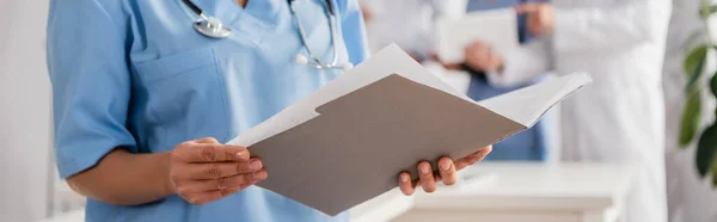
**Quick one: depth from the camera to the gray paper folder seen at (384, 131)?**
1486 millimeters

